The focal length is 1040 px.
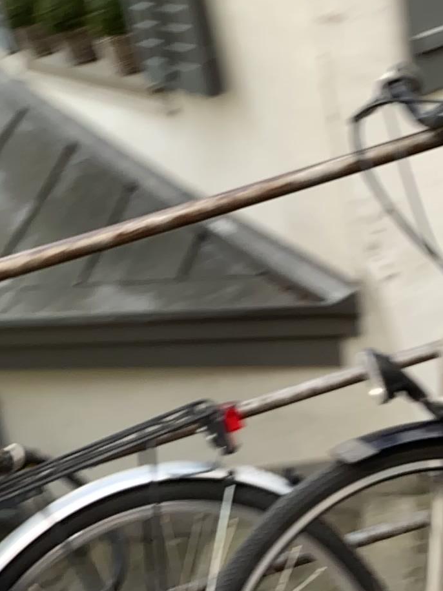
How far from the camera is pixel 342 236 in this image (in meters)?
4.53

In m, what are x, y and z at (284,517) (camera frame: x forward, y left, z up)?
(1.42, -0.09, -0.30)

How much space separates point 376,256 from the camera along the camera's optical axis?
4.46 m

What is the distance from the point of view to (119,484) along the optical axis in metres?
1.44

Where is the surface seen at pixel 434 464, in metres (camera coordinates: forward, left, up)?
(1.39, -0.29, -0.23)

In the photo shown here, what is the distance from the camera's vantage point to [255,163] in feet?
16.2

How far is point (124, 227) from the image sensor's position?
138 cm

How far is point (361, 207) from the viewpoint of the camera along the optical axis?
14.2ft

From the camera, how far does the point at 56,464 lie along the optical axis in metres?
1.43

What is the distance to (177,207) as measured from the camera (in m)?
1.42

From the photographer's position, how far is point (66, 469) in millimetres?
1428
